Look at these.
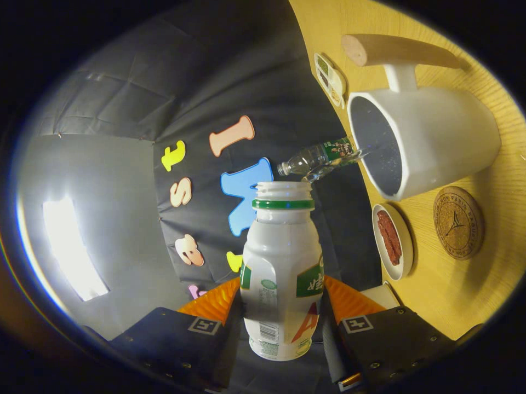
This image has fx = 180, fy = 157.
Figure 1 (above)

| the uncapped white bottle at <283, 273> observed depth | 0.09 m |
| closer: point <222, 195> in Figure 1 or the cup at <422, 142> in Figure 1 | the cup at <422, 142> in Figure 1 |
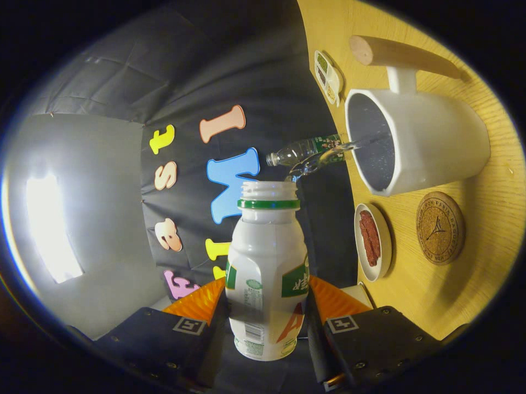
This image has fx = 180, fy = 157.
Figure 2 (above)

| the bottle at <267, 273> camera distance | 0.09 m |
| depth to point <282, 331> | 0.09 m |
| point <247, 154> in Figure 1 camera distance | 0.84 m |
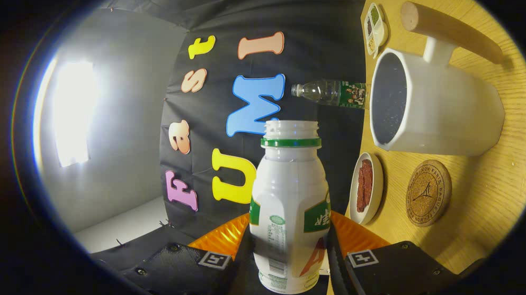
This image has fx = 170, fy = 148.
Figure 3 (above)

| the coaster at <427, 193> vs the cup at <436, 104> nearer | the cup |
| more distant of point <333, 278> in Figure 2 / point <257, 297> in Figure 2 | point <333, 278> in Figure 2 |
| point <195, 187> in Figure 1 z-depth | 0.98 m |
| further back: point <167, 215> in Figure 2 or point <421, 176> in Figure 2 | point <167, 215> in Figure 2 |
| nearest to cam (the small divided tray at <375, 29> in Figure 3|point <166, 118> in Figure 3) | the small divided tray at <375, 29> in Figure 3 |
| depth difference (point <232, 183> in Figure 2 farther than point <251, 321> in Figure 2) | 0.74 m |
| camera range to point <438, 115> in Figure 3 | 0.06 m |
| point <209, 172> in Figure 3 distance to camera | 0.96 m |
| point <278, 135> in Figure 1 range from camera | 0.77 m |
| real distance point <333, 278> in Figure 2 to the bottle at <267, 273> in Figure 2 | 0.75 m |
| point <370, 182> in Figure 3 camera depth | 0.33 m |
